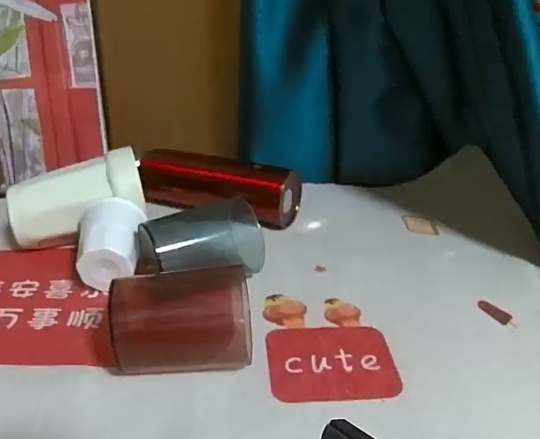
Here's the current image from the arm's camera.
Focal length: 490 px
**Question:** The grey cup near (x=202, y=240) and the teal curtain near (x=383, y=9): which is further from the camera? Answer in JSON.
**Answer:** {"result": "teal curtain"}

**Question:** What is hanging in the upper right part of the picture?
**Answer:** It is a dark teal cloth that looks like a curtain.

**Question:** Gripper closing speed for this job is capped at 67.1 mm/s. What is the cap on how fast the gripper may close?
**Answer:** 67.1 mm/s

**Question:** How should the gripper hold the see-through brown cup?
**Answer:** Gently, without squeezing its sides hard.

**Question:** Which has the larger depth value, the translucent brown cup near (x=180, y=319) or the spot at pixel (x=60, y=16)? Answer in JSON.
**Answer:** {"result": "spot at pixel (x=60, y=16)"}

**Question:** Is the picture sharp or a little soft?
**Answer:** It is a little soft, with fine details slightly blurred.

